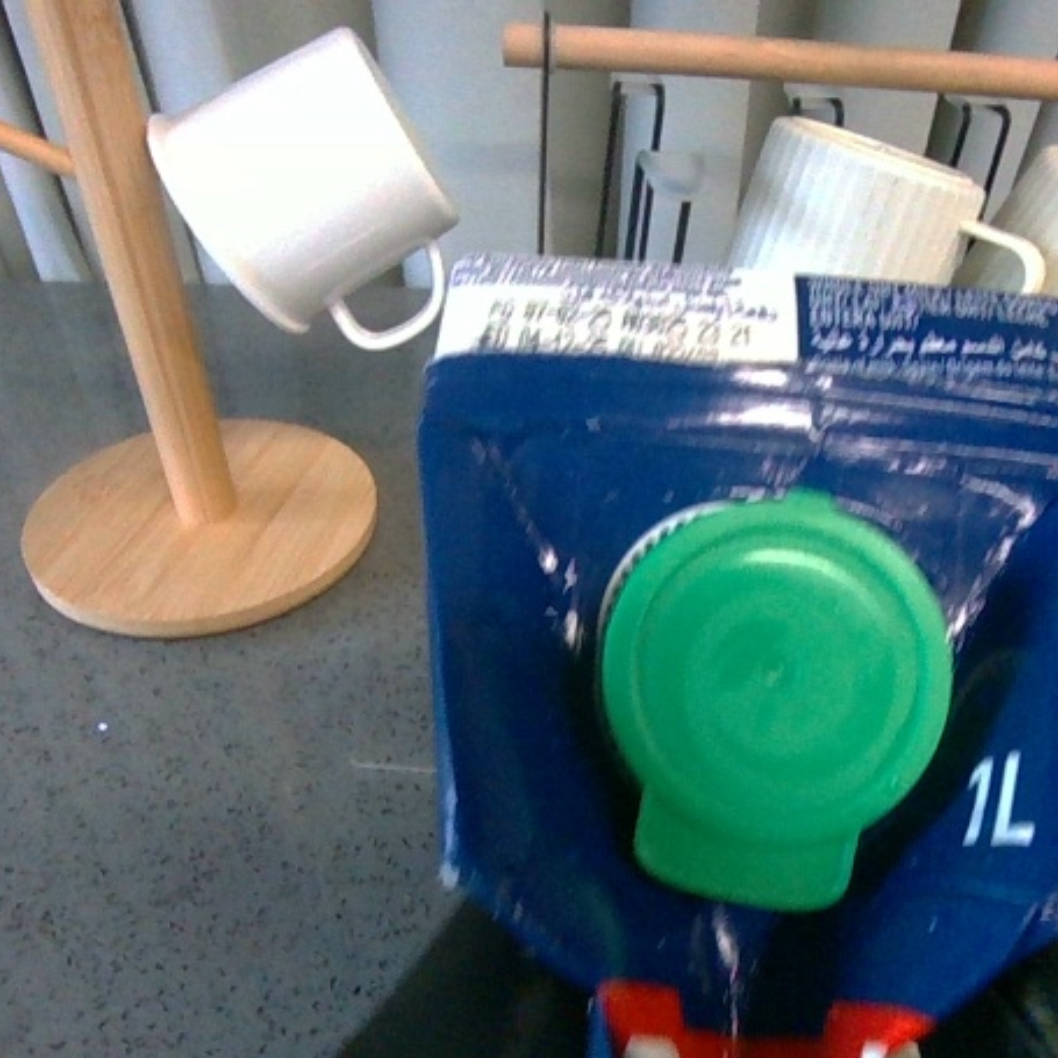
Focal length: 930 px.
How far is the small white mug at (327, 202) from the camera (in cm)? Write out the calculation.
Actual size ~ 6.9 cm
Endpoints: (216, 262), (423, 152)
Size in the image = sqrt((423 - 216)**2 + (262 - 152)**2) = 234 px
Depth = focal length * actual size / size in the image = 930 * 6.9 / 234 = 27.4 cm
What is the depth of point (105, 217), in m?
0.278
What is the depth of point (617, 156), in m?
0.440
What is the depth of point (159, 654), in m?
0.316
